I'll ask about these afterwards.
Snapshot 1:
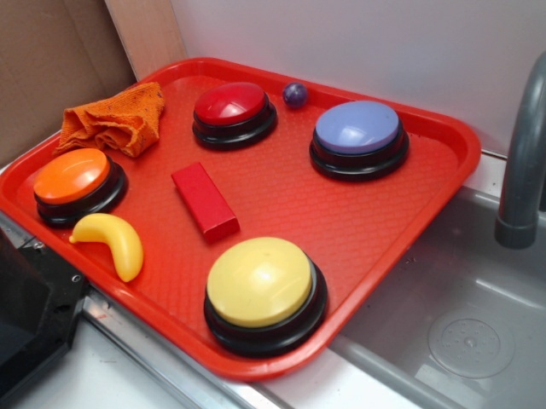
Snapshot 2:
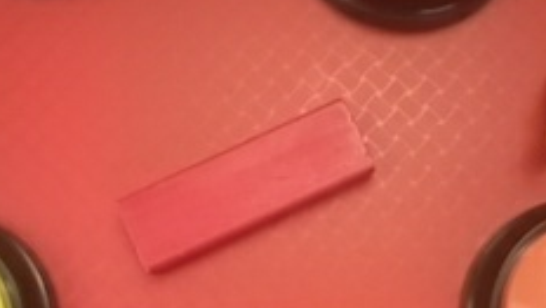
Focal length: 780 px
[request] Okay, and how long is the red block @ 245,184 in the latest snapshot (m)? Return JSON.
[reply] {"result_m": 0.090}
